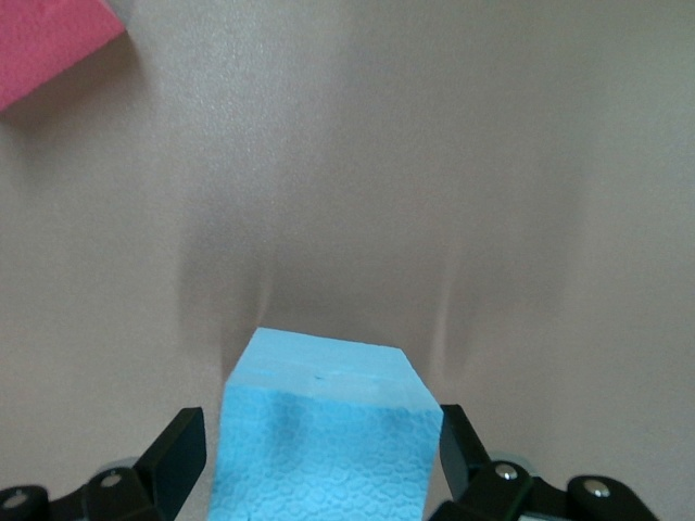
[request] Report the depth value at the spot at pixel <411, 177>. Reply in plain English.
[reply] In this image, the depth of the spot at pixel <411, 177> is roughly 16.5 centimetres.
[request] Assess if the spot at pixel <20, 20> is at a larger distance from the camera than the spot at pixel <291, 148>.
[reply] Nope.
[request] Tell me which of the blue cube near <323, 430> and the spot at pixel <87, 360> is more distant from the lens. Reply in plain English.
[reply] In this photo, of the blue cube near <323, 430> and the spot at pixel <87, 360>, the more distant one is the spot at pixel <87, 360>.
